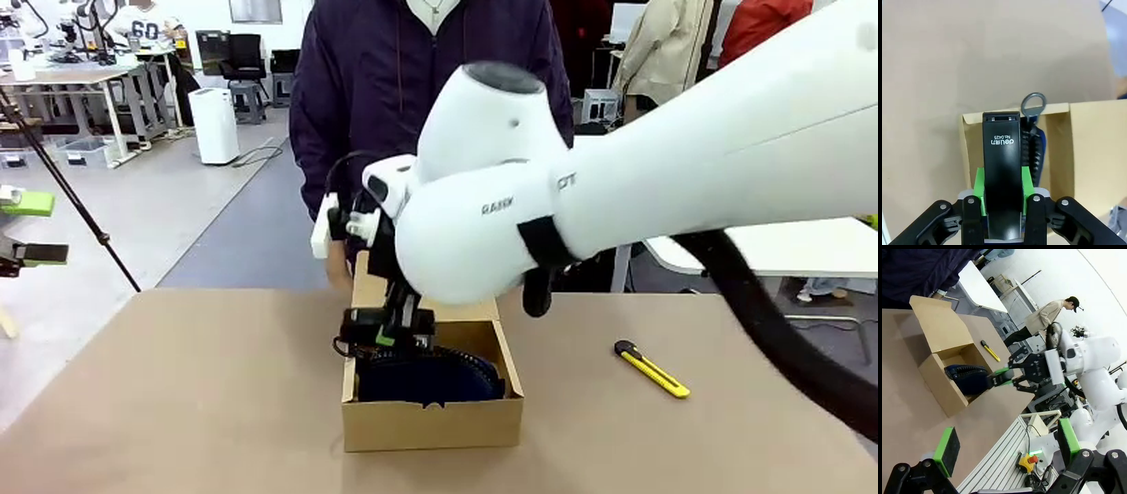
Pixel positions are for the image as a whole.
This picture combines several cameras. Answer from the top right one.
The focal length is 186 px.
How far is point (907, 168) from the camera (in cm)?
30.9
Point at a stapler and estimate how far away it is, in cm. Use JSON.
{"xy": [1002, 153], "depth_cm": 12.6}
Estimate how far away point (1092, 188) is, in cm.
32.3
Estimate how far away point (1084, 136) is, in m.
0.313
